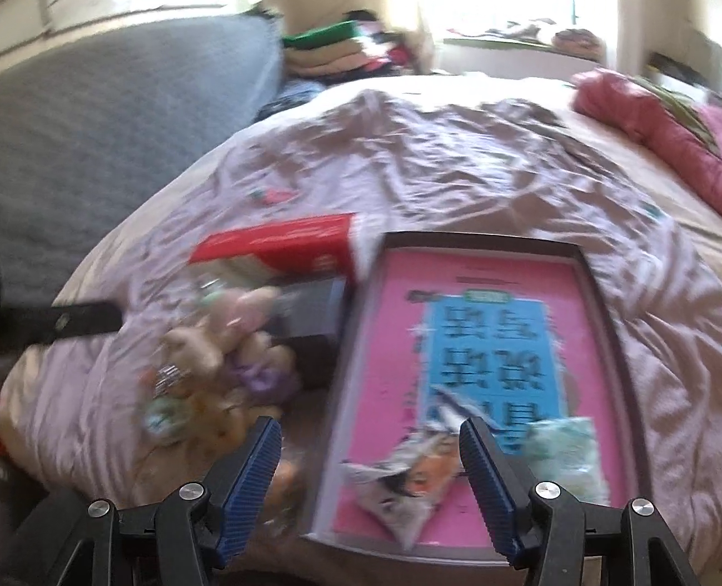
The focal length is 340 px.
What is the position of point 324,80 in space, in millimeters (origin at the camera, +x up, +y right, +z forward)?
(1180, -208, 1624)

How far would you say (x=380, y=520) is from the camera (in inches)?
7.04

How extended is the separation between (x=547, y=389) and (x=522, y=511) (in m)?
0.207

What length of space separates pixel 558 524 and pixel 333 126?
2.577 ft

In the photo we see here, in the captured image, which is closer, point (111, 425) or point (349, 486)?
point (349, 486)

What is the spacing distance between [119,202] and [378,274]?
2.382 feet

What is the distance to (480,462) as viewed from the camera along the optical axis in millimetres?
86

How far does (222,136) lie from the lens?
1.086 m

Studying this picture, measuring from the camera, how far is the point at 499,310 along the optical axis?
30.3cm

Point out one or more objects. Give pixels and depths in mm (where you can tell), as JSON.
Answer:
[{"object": "green-patterned pouch", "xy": [569, 453], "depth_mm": 168}, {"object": "pink quilt", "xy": [713, 164]}, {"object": "crumpled packet", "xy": [408, 486], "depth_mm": 177}, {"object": "dark tray", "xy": [597, 309], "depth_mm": 269}]

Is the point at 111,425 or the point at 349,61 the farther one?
the point at 349,61

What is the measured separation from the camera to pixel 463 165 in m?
0.560

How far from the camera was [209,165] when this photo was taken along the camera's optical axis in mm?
824

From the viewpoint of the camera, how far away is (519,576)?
149mm

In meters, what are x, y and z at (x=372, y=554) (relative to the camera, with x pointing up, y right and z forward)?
(-0.142, 0.005, 0.148)

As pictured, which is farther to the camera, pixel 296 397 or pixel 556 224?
pixel 556 224

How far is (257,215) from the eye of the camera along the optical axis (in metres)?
0.548

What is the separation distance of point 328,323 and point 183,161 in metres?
0.940
